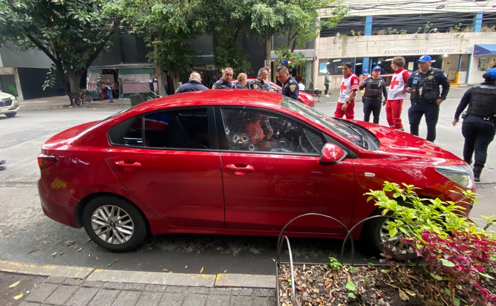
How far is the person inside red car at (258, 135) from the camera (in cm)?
284.0
